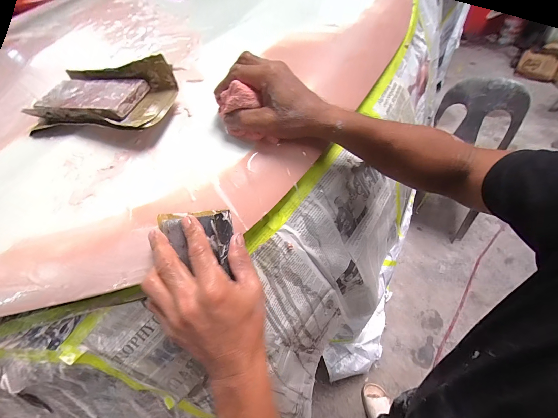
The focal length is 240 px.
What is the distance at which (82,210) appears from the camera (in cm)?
30.5

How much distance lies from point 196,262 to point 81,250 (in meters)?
0.174

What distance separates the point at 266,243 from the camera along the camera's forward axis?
1.066ft

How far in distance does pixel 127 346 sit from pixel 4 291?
156mm

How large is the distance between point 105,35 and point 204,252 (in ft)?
2.064

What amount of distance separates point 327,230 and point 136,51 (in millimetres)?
524

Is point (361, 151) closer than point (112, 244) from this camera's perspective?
No

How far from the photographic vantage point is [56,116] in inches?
14.00

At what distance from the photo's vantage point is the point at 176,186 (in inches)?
11.69

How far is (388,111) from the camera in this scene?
454mm

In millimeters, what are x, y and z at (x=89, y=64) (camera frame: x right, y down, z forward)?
(-385, -295, 478)

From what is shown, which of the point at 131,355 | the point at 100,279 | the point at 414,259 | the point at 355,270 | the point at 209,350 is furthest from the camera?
the point at 414,259

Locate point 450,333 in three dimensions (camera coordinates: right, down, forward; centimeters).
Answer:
(82.9, 60.3, 113.5)

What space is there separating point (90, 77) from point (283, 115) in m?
0.364

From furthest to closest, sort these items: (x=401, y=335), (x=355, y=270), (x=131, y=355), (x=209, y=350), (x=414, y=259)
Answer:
1. (x=414, y=259)
2. (x=401, y=335)
3. (x=355, y=270)
4. (x=131, y=355)
5. (x=209, y=350)

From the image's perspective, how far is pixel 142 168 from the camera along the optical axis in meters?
0.322

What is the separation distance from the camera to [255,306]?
0.236 metres

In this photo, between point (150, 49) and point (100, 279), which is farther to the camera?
point (150, 49)

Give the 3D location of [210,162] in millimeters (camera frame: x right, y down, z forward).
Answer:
(-89, -60, 304)

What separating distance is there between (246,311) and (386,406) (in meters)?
1.189

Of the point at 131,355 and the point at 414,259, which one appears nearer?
the point at 131,355

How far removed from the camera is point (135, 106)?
1.170 ft

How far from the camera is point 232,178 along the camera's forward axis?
11.55 inches
